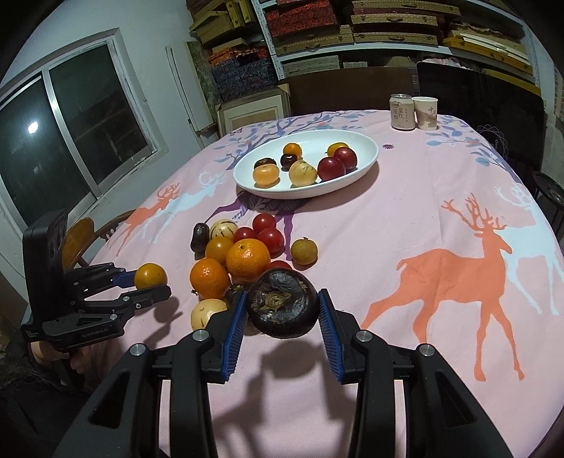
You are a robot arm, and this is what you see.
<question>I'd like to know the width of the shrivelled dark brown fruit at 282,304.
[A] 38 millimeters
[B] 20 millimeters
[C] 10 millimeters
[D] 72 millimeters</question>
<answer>A</answer>
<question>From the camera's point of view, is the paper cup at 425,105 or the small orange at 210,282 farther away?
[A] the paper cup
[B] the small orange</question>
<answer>A</answer>
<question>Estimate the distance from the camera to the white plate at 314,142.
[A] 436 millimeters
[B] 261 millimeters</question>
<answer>A</answer>
